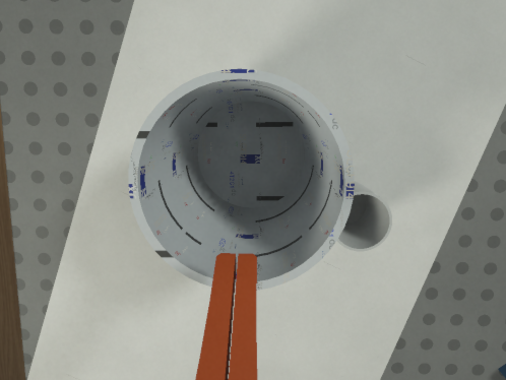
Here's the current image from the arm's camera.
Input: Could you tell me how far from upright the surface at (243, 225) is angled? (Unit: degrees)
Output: 6 deg
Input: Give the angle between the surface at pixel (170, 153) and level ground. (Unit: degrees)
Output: 87 deg
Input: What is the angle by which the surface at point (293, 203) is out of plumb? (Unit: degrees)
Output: 7 deg
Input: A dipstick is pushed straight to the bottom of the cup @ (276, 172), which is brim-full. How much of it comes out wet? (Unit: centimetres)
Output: 10.5 cm
